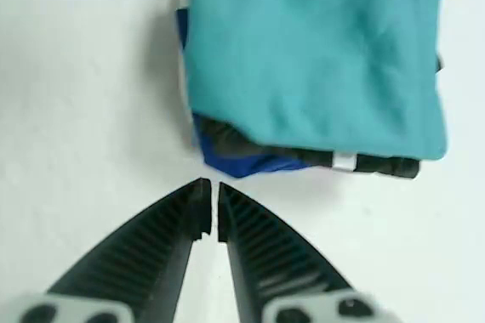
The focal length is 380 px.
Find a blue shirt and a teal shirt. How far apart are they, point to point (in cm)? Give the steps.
Blue shirt: pixel (237, 161), depth ≈ 26.0 cm
Teal shirt: pixel (317, 52), depth ≈ 26.5 cm
Difference in the image plane ≈ 9.3 cm
Depth difference = 26.5 − 26.0 = 0.5 cm
Straight-line distance = √(difference in the image plane² + depth difference²) = √(9.3² + 0.5²) = 9.3 cm
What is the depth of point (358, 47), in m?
0.268
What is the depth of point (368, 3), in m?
0.271
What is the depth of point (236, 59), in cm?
25.4
